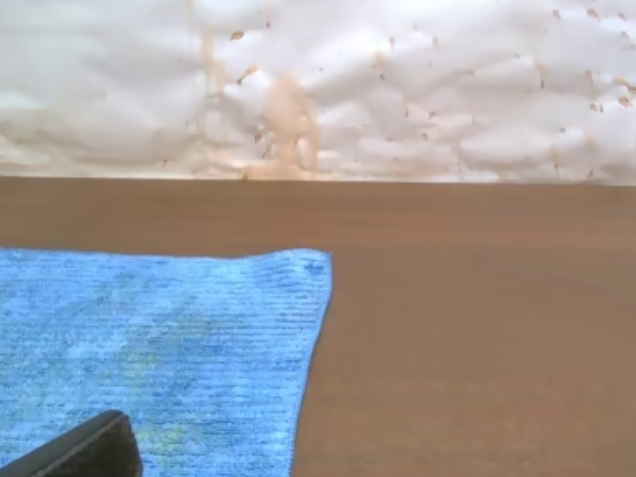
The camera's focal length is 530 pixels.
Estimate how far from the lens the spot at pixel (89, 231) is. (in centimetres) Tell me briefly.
I'd estimate 55.0 cm.
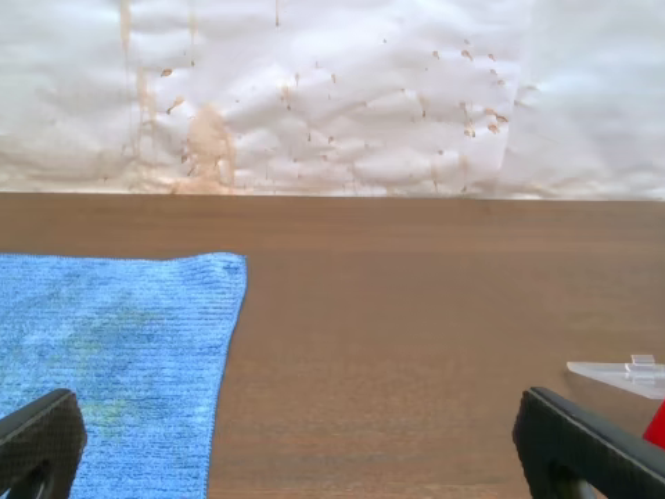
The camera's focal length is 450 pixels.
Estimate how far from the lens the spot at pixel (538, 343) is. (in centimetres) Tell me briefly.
I'd estimate 38.5 cm.
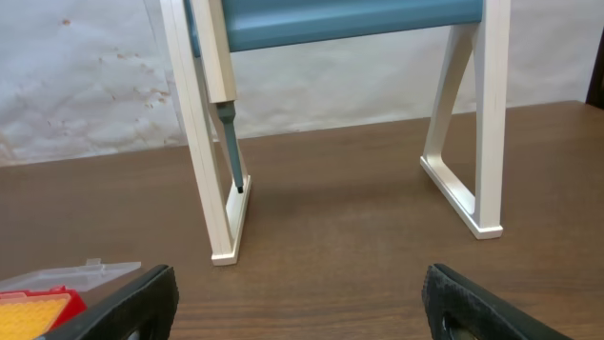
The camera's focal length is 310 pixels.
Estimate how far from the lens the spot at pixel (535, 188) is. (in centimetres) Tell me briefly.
I'd estimate 39.4 cm.
